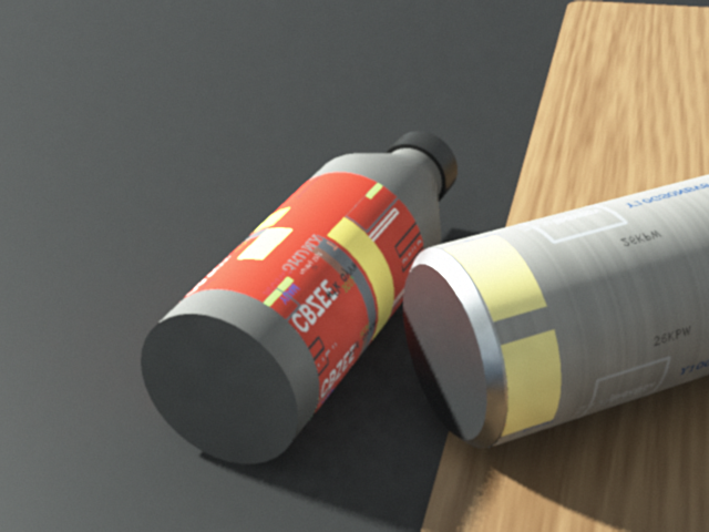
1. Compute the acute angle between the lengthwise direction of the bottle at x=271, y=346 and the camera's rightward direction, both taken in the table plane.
65 deg.
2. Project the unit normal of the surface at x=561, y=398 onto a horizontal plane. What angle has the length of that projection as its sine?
81 deg.
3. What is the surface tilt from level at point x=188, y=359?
90 deg.
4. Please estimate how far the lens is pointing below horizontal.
31 deg.
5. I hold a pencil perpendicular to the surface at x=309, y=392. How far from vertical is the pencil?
88 deg.
